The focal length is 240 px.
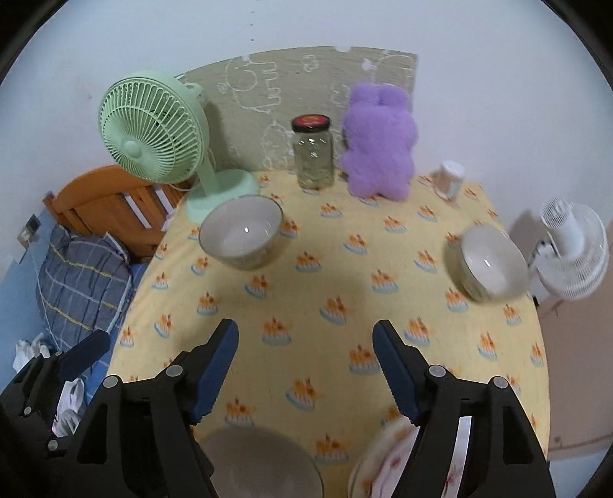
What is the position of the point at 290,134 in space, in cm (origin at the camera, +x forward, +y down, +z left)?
(44.9, -27.1, 3.0)

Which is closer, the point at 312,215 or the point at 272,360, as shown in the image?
the point at 272,360

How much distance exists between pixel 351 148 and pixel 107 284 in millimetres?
898

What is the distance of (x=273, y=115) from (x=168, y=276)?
14.67 inches

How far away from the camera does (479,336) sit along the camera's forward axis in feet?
0.819

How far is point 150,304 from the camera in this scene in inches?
12.90

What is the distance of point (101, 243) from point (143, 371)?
2.557 feet

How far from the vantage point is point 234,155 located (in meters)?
0.499

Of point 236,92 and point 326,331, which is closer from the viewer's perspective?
point 326,331

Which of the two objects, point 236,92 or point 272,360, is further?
point 236,92

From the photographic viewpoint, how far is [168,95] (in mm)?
201

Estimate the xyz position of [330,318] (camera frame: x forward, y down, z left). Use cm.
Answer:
(29.7, 7.2, -3.3)

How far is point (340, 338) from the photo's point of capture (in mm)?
279

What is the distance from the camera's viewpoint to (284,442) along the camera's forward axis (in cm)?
20.8

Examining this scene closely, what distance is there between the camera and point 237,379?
10.16 inches

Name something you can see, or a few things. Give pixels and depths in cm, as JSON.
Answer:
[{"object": "patterned plate", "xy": [379, 457], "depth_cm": 15.7}]

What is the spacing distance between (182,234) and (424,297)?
1.434 feet

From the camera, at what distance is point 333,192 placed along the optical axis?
447mm
